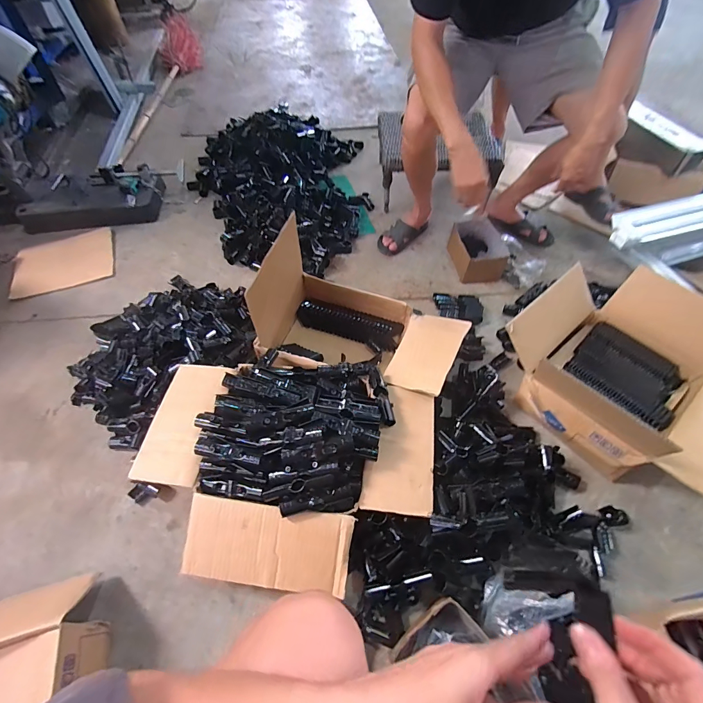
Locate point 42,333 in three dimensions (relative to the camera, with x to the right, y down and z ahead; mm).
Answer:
(-874, -52, 1036)

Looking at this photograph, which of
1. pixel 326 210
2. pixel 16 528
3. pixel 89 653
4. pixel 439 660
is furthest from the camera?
pixel 326 210

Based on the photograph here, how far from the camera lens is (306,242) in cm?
119.7

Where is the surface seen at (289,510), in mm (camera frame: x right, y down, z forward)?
(-110, 284, 653)

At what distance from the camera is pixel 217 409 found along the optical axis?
69.9 centimetres

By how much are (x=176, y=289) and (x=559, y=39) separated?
4.075 feet

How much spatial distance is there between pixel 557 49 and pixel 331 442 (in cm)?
115.7

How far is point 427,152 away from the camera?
997 millimetres

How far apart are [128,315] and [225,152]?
864 millimetres

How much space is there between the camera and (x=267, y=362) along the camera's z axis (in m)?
0.810

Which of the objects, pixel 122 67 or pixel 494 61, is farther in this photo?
pixel 122 67

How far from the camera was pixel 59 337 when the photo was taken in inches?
40.04

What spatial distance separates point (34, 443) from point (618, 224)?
162.8 cm

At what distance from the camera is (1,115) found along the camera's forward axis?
1.123 metres

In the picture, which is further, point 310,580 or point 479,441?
point 479,441

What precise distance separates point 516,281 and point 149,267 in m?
1.171

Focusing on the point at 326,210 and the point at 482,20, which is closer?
the point at 482,20

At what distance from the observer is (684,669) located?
24.2 centimetres

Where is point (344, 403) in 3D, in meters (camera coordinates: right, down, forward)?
(-0.015, 0.105, 0.743)

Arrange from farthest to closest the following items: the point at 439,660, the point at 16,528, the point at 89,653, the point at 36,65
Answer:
the point at 36,65, the point at 16,528, the point at 89,653, the point at 439,660

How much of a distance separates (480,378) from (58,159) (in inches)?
73.83

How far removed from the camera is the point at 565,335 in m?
0.923

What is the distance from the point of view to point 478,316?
42.17 inches
